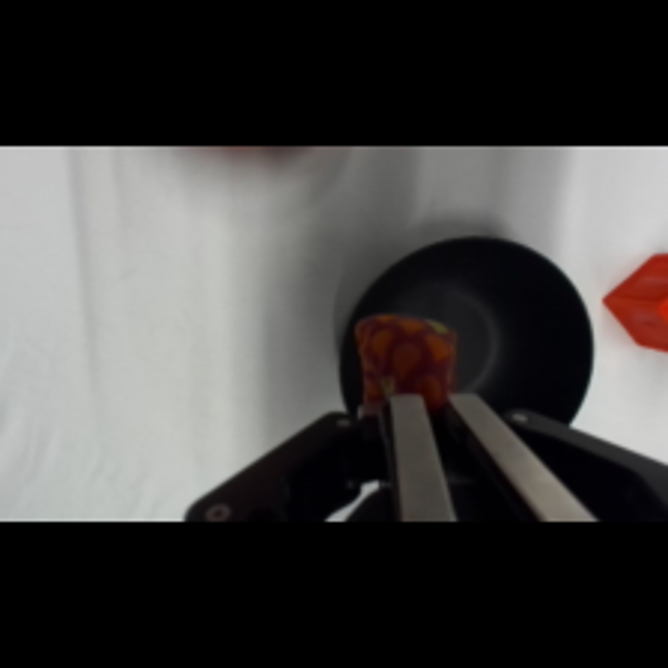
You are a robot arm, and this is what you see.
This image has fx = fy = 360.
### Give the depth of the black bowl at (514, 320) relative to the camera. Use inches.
11.4 in.

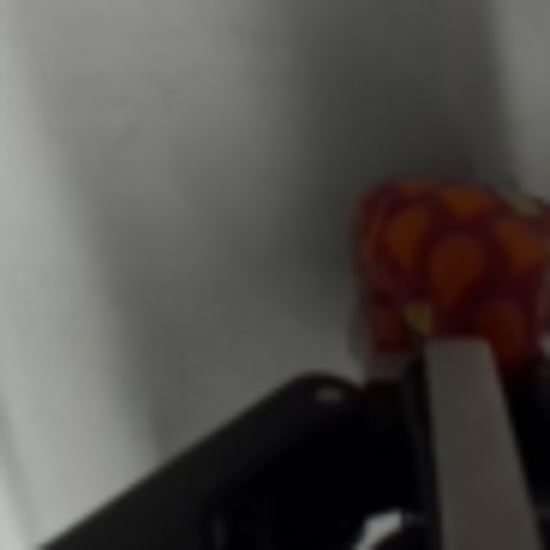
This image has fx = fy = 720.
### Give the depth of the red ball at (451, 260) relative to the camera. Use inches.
5.2 in.

